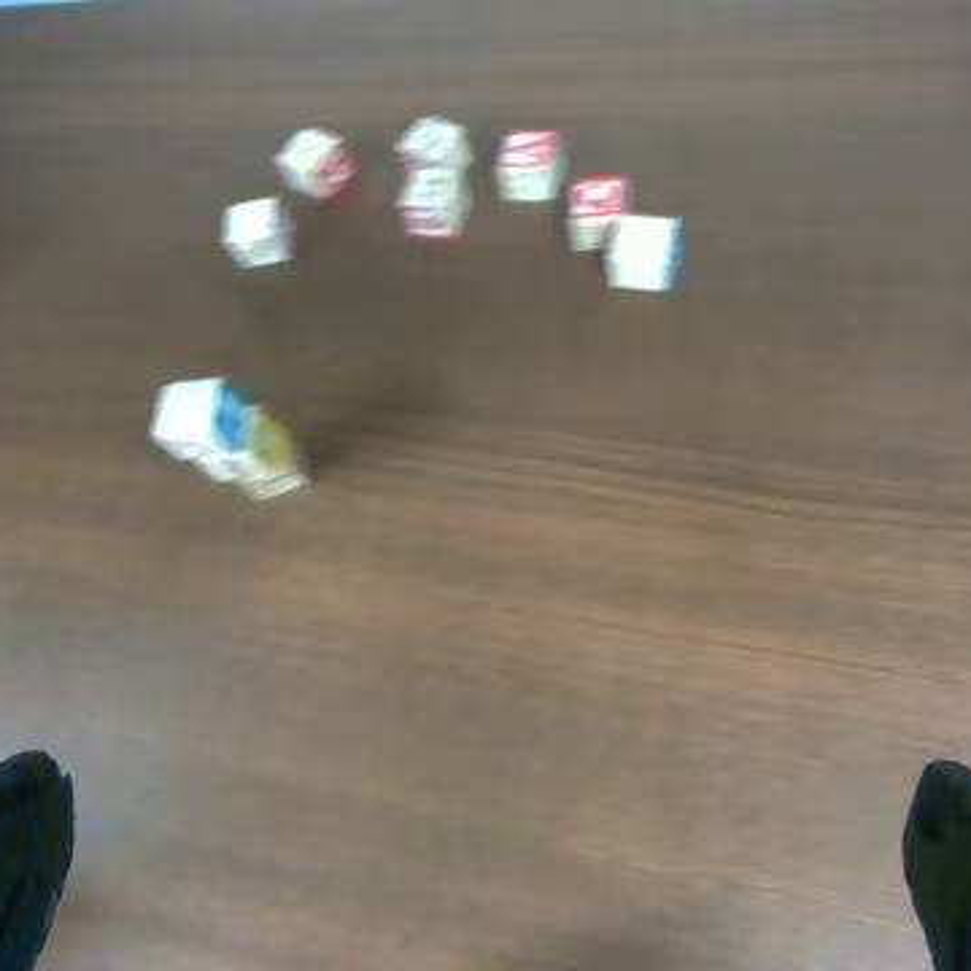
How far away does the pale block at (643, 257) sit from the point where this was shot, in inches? 20
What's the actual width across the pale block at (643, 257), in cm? 4
